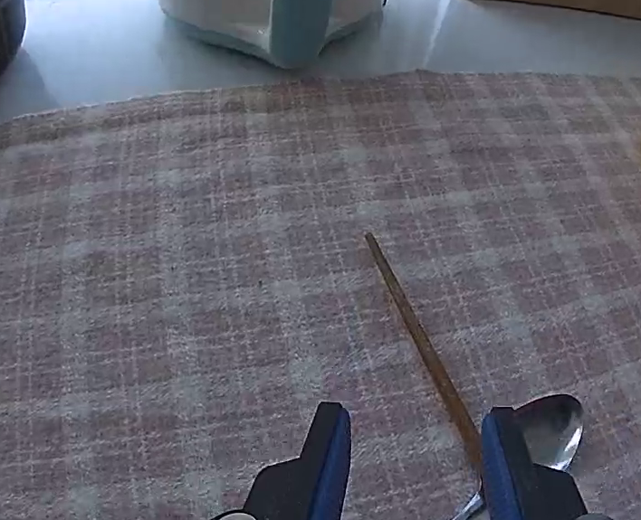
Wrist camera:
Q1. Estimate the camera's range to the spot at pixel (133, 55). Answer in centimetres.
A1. 35

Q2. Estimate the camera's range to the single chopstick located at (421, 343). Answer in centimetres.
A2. 23

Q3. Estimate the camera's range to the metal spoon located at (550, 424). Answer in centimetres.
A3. 20

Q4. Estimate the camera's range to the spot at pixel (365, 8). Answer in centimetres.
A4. 35

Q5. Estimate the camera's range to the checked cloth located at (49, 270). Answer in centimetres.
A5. 24

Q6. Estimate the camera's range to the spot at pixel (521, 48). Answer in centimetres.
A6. 39

